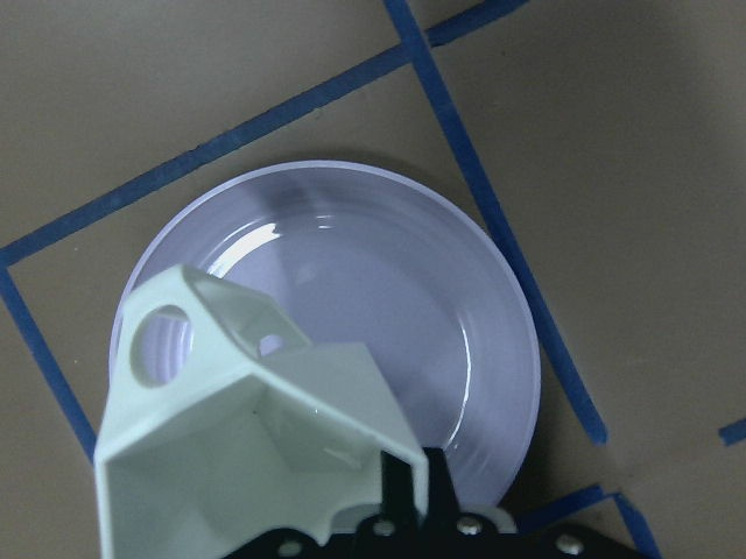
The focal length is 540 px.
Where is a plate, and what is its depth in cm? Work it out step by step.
Pixel: (368, 259)
Opposite edges: (198, 198), (537, 400)
Apparent size = √((537 − 198)² + (400 − 198)²) = 395 px
Physical size ≈ 19.0 cm
Distance from the camera = focal length × physical size ÷ apparent size = 540 × 19.0 ÷ 395 = 26.0 cm
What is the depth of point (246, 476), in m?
0.195
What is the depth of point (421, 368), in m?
0.275
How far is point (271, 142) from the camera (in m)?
0.269
